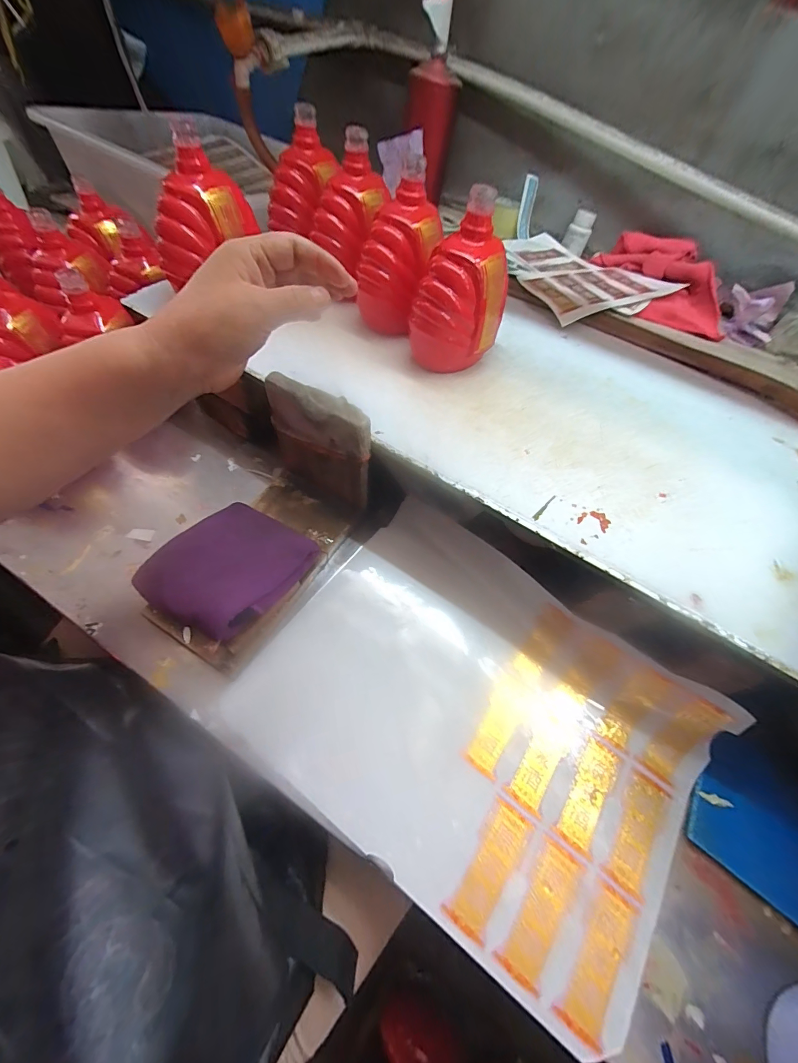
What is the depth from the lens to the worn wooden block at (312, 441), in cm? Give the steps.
Edge pixels: (269, 374), (363, 510)
Real span across the line of sight ≈ 18.8 cm
Span in the image = √((363 - 269)² + (510 - 374)²) = 165 px
Focal length ≈ 400 px
Distance from the camera = focal length · real span / span in the image = 400 · 18.8 / 165 = 45.6 cm
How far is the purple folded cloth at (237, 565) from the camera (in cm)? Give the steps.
Edge pixels: (168, 618), (284, 524)
Real span across the line of sight ≈ 14.9 cm
Span in the image = √((284 - 168)² + (618 - 524)²) = 149 px
Distance from the camera = focal length · real span / span in the image = 400 · 14.9 / 149 = 40.0 cm
